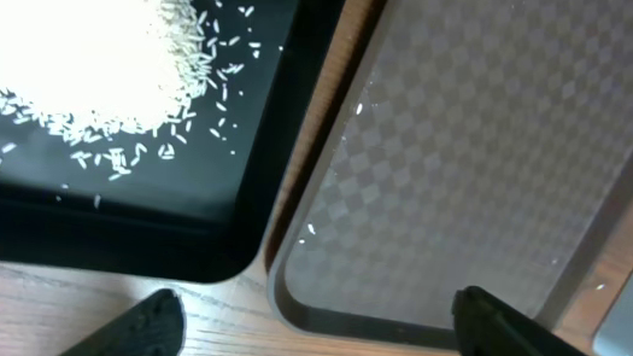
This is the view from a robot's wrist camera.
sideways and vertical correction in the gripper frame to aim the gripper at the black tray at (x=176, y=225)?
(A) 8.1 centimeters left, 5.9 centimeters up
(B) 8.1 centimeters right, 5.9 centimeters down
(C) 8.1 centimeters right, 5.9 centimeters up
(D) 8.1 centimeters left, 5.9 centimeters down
D
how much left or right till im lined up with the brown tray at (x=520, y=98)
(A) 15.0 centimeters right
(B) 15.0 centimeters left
A
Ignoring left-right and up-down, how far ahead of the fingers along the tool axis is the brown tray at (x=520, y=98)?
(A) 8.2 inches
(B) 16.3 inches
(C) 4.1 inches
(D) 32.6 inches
A
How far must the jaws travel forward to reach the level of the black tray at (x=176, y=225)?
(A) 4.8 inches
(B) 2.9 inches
A
